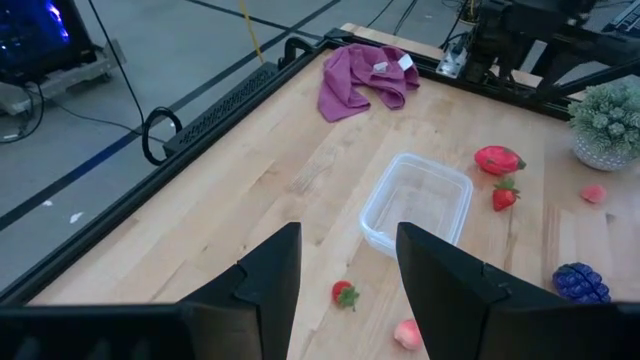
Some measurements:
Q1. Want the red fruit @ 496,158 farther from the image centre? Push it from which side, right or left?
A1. left

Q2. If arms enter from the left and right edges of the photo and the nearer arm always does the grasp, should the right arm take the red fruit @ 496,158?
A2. yes

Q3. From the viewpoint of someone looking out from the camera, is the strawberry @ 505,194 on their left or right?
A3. right

